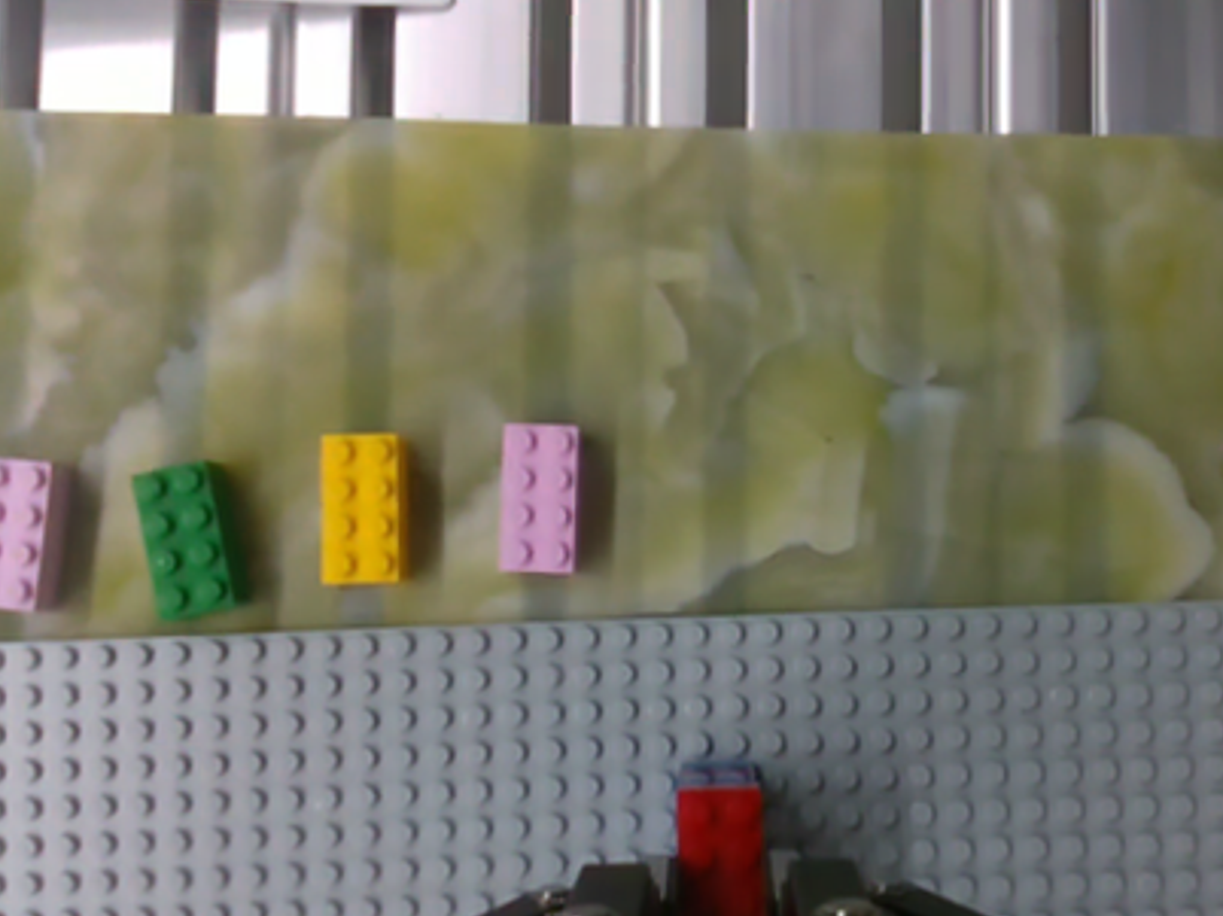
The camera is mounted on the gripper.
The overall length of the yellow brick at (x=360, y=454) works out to 0.031 m.
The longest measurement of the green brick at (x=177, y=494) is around 0.031 m.
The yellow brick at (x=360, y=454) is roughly 0.017 m across.
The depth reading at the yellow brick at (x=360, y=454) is 0.291 m.
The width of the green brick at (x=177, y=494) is 0.018 m.
